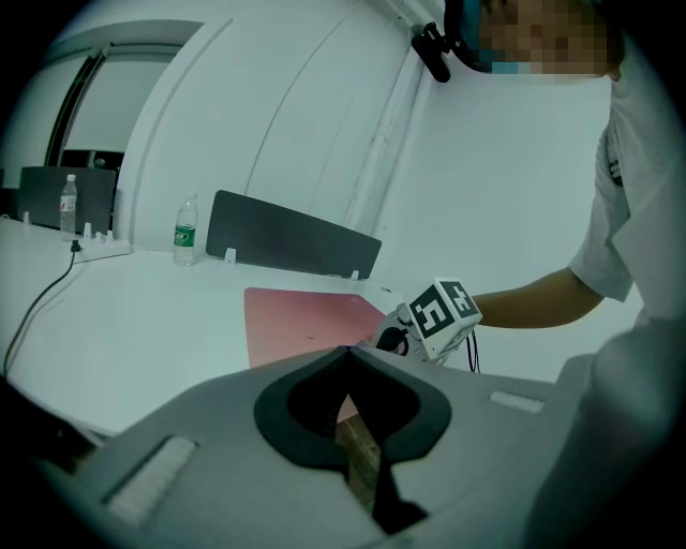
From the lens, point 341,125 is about 66.8 centimeters away.
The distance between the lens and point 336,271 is 82.5 centimeters.
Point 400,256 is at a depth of 98.3 centimeters.
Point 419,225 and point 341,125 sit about 70.4 centimeters from each other.
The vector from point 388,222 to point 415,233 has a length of 17.5 centimeters.
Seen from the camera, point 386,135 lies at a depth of 73.8 centimeters.
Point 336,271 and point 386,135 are 82.1 centimeters apart.
